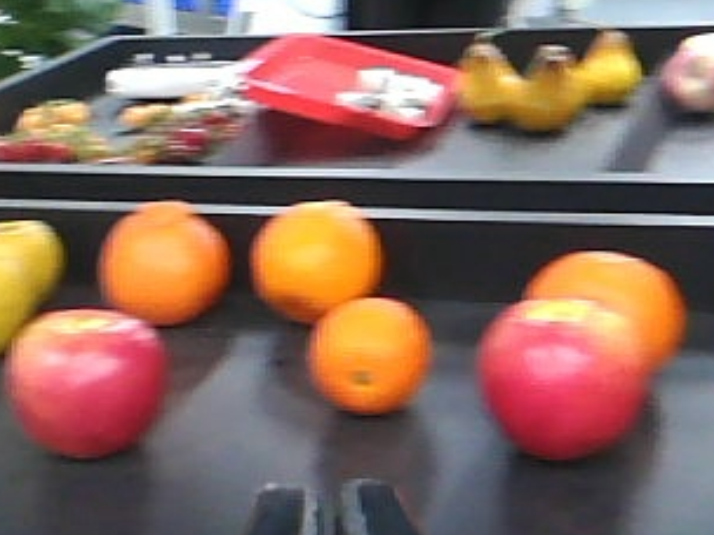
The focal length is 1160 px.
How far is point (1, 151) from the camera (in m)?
1.388
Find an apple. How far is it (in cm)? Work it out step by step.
Pixel: (85, 367)
Edges: (5, 383), (165, 383)
Size in pixels = 165 − 5 = 160 px
True size ≈ 9.5 cm
Distance = focal length × true size / size in pixels = 1160 × 9.5 / 160 = 68.9 cm
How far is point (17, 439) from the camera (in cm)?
75.3
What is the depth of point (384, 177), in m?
1.022
